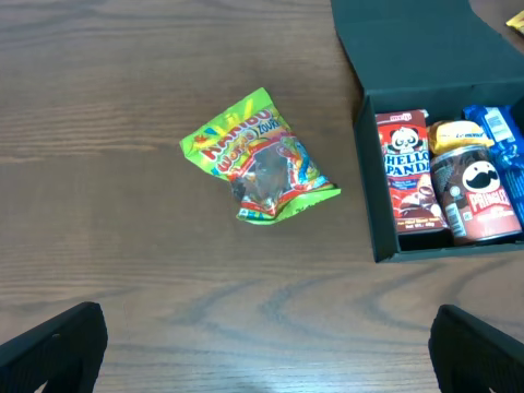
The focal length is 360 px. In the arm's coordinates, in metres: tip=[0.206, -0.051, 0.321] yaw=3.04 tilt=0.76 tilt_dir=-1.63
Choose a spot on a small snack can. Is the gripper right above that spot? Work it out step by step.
Small snack can: at (472, 194)
Going straight down, the gripper lands at: (273, 310)
Error right in the image ≈ 0.208 m
Error up in the image ≈ 0.116 m
Image right, in the arm's axes = (cos(yaw), sin(yaw)) = (cos(3.04), sin(3.04)) = (-0.995, 0.101)
Image up, in the arm's axes = (-sin(yaw), cos(yaw)) = (-0.101, -0.995)
Move = error right × image right + error up × image up = 0.208 × (-0.995, 0.101) + 0.116 × (-0.101, -0.995) = (-0.219, -0.094) m
Goal = tip + move = (0.206, -0.051) + (-0.219, -0.094) = (-0.013, -0.145) m
Distance to move = √((-0.219)² + (-0.094)²) = 0.238 m
Lined up (within 0.02 m)? 0.238 ≥ 0.02, so no
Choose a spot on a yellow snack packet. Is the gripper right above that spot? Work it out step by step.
Yellow snack packet: at (456, 134)
Going straight down, the gripper lands at: (273, 310)
Error right in the image ≈ 0.208 m
Error up in the image ≈ 0.190 m
Image right, in the arm's axes = (cos(yaw), sin(yaw)) = (cos(3.04), sin(3.04)) = (-0.995, 0.101)
Image up, in the arm's axes = (-sin(yaw), cos(yaw)) = (-0.101, -0.995)
Move = error right × image right + error up × image up = 0.208 × (-0.995, 0.101) + 0.190 × (-0.101, -0.995) = (-0.226, -0.168) m
Goal = tip + move = (0.206, -0.051) + (-0.226, -0.168) = (-0.020, -0.219) m
Distance to move = √((-0.226)² + (-0.168)²) = 0.282 m
Lined up (within 0.02 m)? 0.282 ≥ 0.02, so no
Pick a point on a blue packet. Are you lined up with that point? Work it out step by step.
Blue packet: at (517, 165)
Going straight down, the gripper lands at: (273, 310)
Error right in the image ≈ 0.273 m
Error up in the image ≈ 0.154 m
Image right, in the arm's axes = (cos(yaw), sin(yaw)) = (cos(3.04), sin(3.04)) = (-0.995, 0.101)
Image up, in the arm's axes = (-sin(yaw), cos(yaw)) = (-0.101, -0.995)
Move = error right × image right + error up × image up = 0.273 × (-0.995, 0.101) + 0.154 × (-0.101, -0.995) = (-0.287, -0.126) m
Goal = tip + move = (0.206, -0.051) + (-0.287, -0.126) = (-0.081, -0.177) m
Distance to move = √((-0.287)² + (-0.126)²) = 0.313 m
Lined up (within 0.02 m)? 0.313 ≥ 0.02, so no
